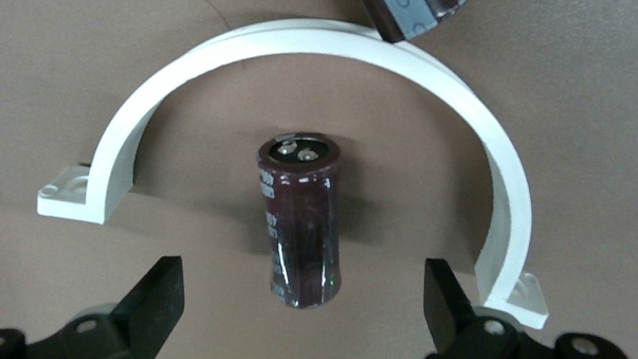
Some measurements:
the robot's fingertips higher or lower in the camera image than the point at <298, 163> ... Lower.
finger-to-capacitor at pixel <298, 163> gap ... 55 mm.
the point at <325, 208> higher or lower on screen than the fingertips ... Higher.
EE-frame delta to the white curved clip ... 81 mm to the left, 38 mm up, 10 mm back.
